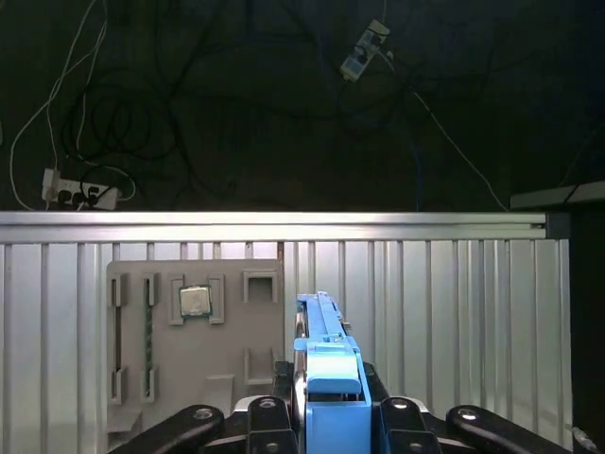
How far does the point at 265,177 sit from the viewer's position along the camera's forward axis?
1300 millimetres

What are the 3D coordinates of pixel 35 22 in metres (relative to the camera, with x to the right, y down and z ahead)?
(-0.878, -0.689, 1.217)

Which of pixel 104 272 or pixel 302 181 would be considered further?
pixel 302 181

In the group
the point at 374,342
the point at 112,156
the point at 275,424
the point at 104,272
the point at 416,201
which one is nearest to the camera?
the point at 275,424

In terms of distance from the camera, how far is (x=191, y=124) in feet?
4.170

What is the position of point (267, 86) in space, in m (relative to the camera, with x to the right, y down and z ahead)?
(-0.121, -0.509, 1.306)

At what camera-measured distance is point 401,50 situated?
136.8 centimetres

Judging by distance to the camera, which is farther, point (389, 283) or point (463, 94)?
point (463, 94)

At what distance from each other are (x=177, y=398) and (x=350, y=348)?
1.268 feet

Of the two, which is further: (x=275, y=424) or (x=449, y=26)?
(x=449, y=26)

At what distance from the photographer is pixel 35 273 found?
43.4cm

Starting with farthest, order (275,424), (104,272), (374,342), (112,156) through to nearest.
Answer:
1. (112,156)
2. (374,342)
3. (104,272)
4. (275,424)

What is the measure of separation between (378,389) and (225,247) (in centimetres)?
36.2

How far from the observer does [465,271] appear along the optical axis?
51.3cm

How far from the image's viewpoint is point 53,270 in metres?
0.438

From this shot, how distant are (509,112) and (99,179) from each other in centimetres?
151.3

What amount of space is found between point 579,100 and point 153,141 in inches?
64.35

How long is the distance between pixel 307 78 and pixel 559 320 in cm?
109.5

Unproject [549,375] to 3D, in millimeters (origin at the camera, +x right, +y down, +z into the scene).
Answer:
(353, 206, 528)

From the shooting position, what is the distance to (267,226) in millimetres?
477

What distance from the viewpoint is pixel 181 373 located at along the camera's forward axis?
1.479ft

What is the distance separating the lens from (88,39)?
123.6 cm

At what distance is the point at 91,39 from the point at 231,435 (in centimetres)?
150.2
